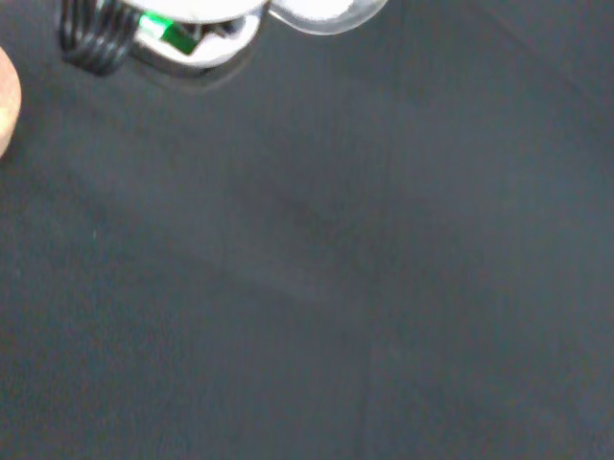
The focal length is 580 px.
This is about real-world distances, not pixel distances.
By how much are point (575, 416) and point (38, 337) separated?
43.6cm

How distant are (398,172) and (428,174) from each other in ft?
0.12

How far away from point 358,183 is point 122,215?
7.44 inches

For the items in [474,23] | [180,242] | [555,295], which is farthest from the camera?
[474,23]

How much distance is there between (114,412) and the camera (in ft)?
0.96

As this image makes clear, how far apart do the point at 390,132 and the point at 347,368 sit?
21.1 cm

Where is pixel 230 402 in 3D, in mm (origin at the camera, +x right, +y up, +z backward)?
(-44, -97, -331)

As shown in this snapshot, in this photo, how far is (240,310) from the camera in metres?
0.35

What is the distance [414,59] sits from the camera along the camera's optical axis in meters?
0.55

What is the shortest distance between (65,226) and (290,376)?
0.511 ft

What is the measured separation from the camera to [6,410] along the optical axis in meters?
0.27

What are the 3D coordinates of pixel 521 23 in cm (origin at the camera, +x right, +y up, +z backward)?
(25.2, 24.9, -70.6)

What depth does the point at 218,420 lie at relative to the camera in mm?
323

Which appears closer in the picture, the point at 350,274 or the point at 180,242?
the point at 180,242

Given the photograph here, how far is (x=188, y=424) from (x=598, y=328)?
435 millimetres

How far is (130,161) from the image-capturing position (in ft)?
1.13

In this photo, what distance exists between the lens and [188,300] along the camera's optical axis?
13.27 inches

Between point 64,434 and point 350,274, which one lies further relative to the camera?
point 350,274

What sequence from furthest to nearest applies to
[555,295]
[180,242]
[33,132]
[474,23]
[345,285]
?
[474,23], [555,295], [345,285], [180,242], [33,132]

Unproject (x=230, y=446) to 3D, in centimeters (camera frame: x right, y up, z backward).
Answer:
(-4.3, -11.8, -32.3)

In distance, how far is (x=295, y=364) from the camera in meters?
0.36

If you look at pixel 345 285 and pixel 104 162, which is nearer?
pixel 104 162

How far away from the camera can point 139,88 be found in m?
0.37
